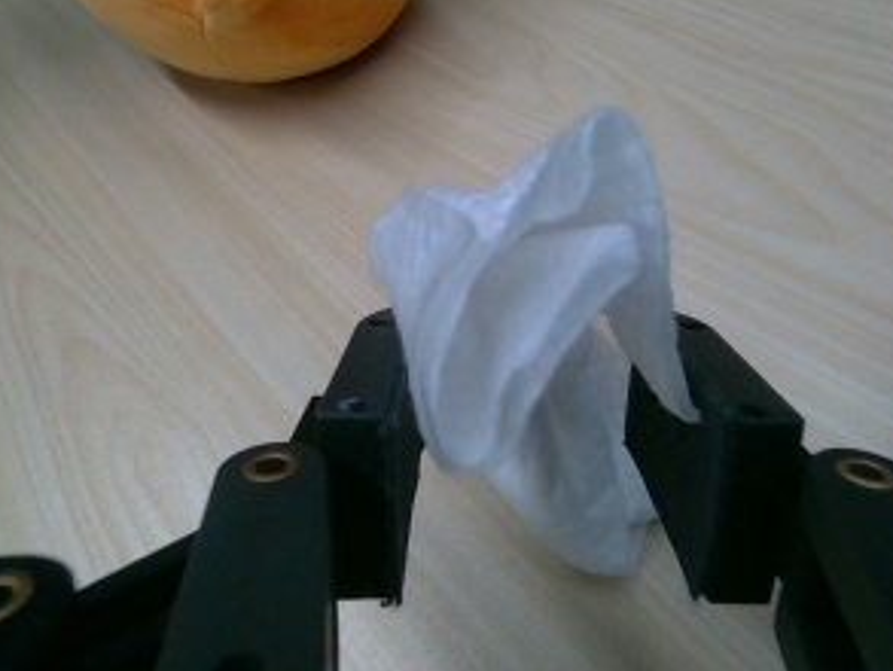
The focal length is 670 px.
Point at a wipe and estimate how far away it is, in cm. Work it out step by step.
Position in the image: (522, 257)
Edges: (415, 400), (673, 325)
Size in pixels = √((673 − 415)² + (400 − 325)²) = 269 px
True size ≈ 3.1 cm
Distance = focal length × true size ÷ size in pixels = 670 × 3.1 ÷ 269 = 7.7 cm
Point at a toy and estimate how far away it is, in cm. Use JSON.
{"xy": [251, 10], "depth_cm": 20.7}
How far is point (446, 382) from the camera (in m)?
0.074
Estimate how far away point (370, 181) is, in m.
0.215
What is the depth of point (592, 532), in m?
0.118
